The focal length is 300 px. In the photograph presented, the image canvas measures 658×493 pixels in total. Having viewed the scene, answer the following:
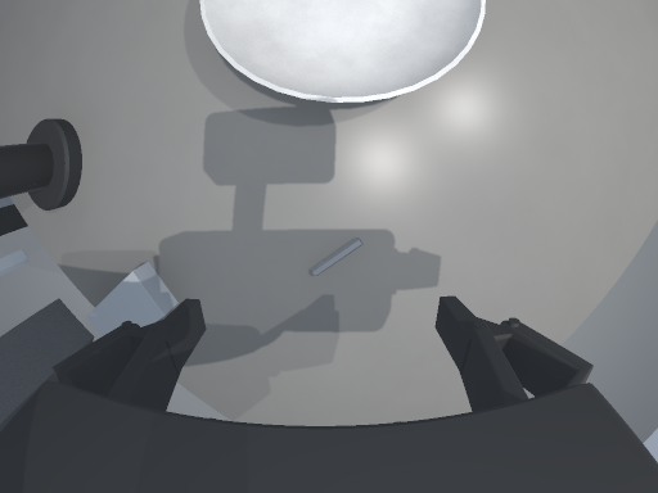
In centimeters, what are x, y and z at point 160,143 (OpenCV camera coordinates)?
(-13.1, -8.0, 20.0)

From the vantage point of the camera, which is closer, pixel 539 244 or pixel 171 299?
pixel 539 244

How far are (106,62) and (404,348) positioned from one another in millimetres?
365

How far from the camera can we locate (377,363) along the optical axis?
0.808 ft

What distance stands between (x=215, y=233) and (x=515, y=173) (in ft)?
0.767

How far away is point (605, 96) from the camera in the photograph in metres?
0.165

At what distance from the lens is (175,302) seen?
23.5cm

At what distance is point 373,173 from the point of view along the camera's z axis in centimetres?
20.1

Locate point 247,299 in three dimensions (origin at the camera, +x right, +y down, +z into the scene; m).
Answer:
(-0.065, 0.043, 0.234)

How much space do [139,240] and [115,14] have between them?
214 millimetres

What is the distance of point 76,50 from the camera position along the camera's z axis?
174 mm

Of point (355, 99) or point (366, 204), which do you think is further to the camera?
point (366, 204)

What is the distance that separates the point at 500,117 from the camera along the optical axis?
18.3cm

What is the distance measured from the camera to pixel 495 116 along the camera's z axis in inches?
7.21

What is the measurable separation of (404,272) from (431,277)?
0.073 ft

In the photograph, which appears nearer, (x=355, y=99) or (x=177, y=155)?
(x=355, y=99)

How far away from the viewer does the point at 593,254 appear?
0.208 m
